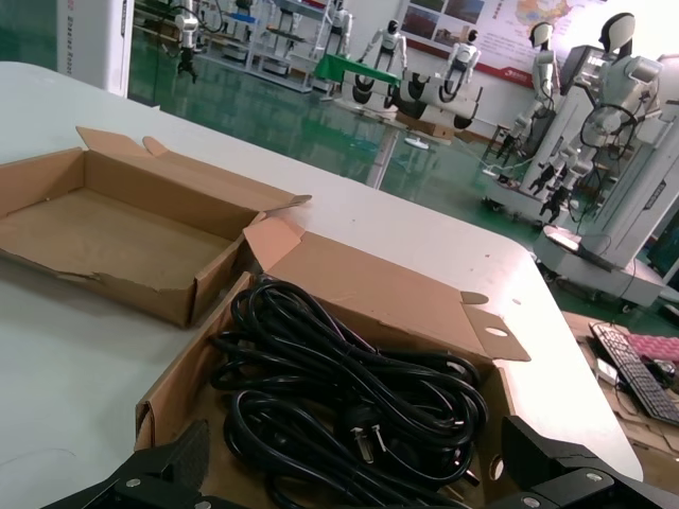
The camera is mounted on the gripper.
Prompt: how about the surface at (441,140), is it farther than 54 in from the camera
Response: Yep.

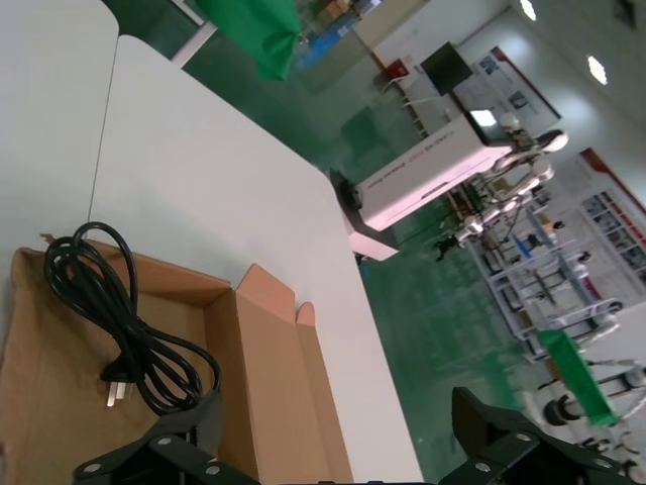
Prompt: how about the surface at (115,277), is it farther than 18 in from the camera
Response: Nope.

